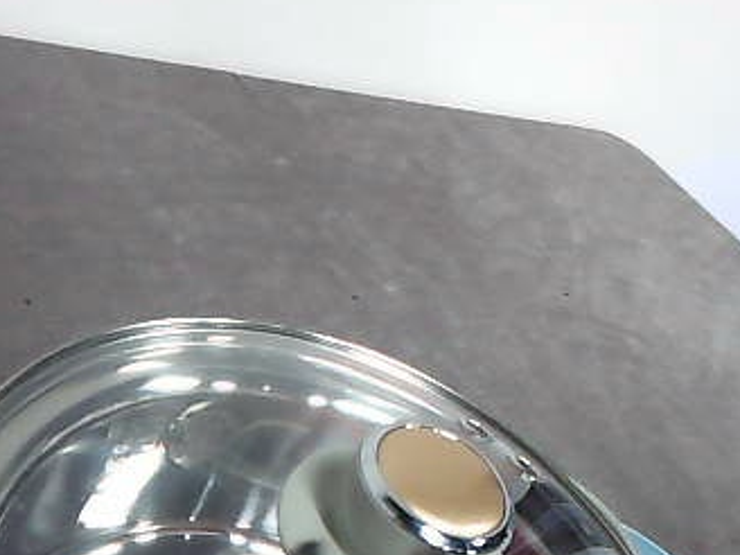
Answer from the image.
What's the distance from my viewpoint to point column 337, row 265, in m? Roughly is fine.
0.73 metres
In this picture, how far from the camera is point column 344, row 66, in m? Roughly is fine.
0.98 metres
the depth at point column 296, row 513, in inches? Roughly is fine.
10 inches
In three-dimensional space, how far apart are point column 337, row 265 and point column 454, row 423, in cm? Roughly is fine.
35 centimetres
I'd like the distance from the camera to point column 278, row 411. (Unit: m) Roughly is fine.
0.37 metres
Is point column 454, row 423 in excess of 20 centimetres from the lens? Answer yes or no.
yes
